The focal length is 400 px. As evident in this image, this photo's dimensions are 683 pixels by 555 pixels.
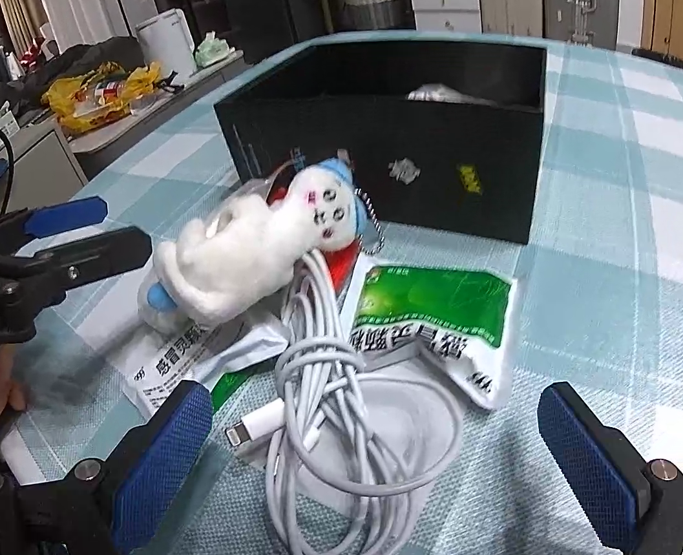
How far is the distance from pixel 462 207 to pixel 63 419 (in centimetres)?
23.9

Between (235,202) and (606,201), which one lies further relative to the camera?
(606,201)

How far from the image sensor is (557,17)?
1.285 m

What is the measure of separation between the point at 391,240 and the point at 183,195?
17.8 centimetres

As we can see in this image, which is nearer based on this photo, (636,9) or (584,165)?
(584,165)

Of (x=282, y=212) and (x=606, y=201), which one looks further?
(x=606, y=201)

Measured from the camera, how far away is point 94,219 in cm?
22.6

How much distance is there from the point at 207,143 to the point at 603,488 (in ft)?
1.271

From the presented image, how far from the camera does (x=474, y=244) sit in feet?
0.632

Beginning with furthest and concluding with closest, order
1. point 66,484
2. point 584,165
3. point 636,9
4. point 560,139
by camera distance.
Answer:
point 636,9
point 560,139
point 584,165
point 66,484

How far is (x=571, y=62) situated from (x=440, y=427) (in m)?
0.459

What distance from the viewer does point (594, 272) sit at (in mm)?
164

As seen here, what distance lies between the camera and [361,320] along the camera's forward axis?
0.526 ft

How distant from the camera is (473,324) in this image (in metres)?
0.145

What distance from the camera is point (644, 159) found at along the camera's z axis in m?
0.218

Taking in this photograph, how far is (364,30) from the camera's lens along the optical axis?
1.834 metres

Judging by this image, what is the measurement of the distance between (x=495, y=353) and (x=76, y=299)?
26.0 centimetres

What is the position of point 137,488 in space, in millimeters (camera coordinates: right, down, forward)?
(-44, 44, 67)

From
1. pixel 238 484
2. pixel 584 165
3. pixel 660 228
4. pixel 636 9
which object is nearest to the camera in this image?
pixel 238 484

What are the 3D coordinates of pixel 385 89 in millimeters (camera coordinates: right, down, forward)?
(30, -139, 270)

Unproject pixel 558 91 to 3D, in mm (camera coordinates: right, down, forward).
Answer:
(206, -181, 311)

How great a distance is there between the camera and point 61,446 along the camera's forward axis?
154 millimetres

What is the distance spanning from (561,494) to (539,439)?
0.023 metres
